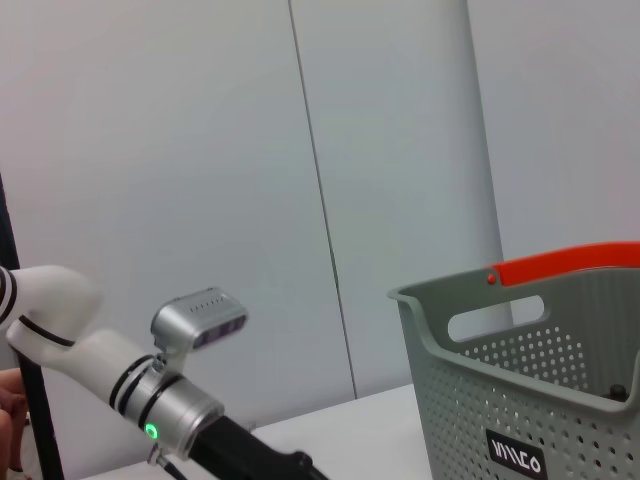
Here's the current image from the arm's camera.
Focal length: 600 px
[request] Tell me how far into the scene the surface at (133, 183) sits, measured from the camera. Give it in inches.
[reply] Somewhere near 30.1 in.
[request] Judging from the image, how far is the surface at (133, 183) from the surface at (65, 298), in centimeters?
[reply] The distance is about 30.4 cm.
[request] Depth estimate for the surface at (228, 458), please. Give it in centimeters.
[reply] That's 44.3 cm.
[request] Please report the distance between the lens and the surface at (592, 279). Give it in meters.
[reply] About 0.601 m from the camera.
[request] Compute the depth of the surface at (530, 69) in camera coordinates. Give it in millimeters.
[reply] About 789 mm.
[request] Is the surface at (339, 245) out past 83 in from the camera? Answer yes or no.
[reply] No
